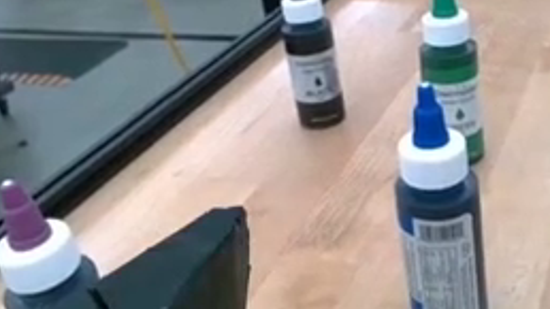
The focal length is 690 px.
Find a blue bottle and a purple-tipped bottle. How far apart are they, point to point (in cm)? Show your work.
Blue bottle: at (435, 186), depth ≈ 27.3 cm
Purple-tipped bottle: at (47, 271), depth ≈ 25.1 cm
Gap in the image plane ≈ 14.7 cm
Depth gap = 27.3 - 25.1 = 2.2 cm
Total distance = sqrt(gap in the image plane^2 + depth gap^2) = sqrt(14.7^2 + 2.2^2) = 14.9 cm
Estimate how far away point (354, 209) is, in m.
0.41
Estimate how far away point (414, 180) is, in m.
0.27
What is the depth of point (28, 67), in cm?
309.1
